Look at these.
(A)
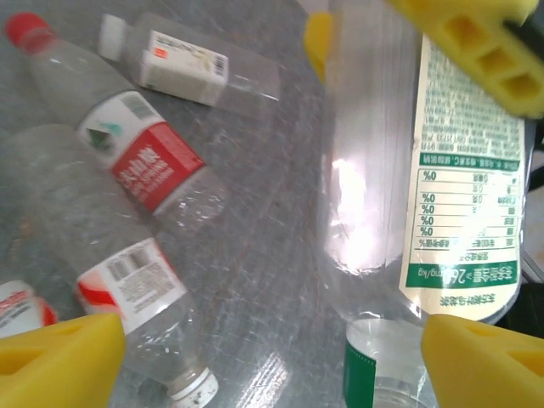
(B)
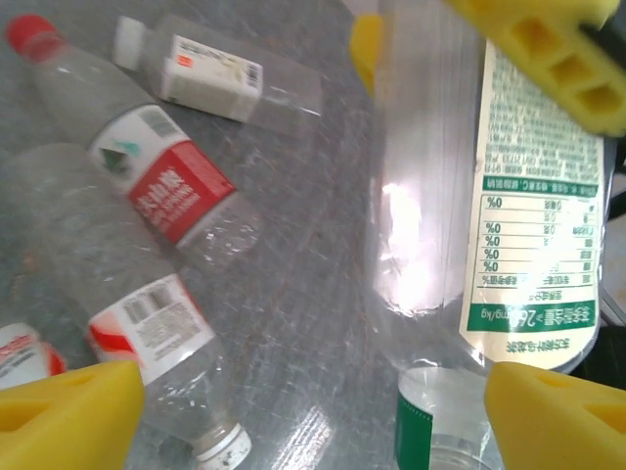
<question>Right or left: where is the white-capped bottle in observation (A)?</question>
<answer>left</answer>
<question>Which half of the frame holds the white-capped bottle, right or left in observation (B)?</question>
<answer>left</answer>
